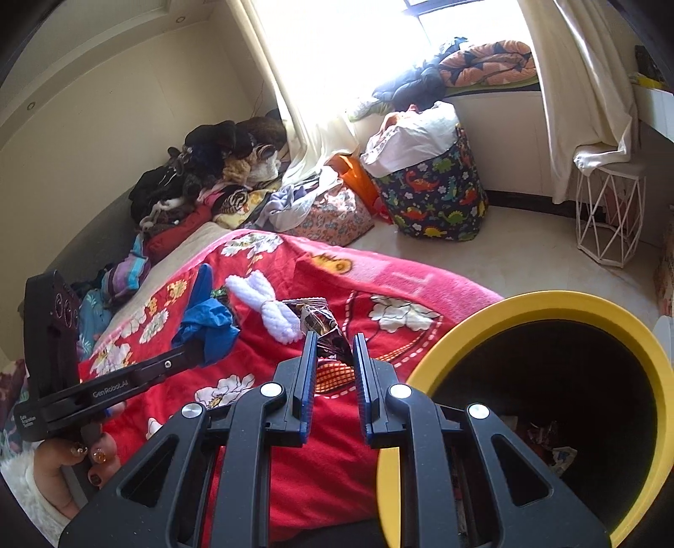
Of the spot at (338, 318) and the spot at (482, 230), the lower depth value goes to the spot at (338, 318).
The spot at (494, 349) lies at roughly 0.203 meters from the camera.
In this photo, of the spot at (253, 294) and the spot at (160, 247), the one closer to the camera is the spot at (253, 294).
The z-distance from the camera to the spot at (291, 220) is 1.391 meters.
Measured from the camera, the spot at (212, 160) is 1.510 meters away.
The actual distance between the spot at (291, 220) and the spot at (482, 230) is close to 1.016 meters.
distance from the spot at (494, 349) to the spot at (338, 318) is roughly 0.183 meters
